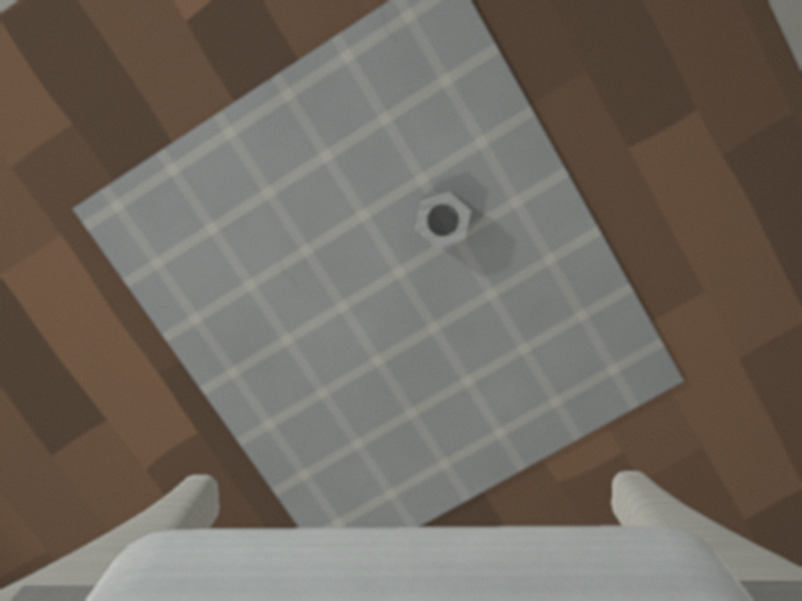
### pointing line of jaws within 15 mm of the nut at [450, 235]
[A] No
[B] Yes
[A]

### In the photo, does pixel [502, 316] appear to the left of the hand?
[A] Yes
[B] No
[B]

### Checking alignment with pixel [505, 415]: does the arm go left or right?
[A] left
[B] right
[B]

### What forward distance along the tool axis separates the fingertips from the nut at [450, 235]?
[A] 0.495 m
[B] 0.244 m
[B]

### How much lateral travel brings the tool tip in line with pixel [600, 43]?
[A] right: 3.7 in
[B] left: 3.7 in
[A]

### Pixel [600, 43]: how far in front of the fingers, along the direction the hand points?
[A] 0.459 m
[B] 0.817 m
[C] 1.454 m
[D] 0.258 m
[D]

